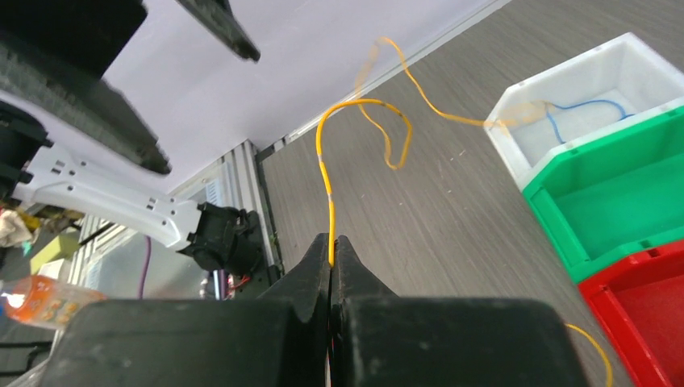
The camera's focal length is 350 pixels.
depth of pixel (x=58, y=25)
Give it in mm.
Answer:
About 142 millimetres
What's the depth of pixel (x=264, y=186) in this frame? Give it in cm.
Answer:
About 70.9 centimetres
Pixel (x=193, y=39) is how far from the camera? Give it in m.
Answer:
About 0.616 metres
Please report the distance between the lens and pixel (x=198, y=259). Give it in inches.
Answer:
About 20.1 inches
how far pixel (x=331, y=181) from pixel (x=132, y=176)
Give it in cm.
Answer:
About 48.6 centimetres
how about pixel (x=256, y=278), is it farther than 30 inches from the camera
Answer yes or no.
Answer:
No
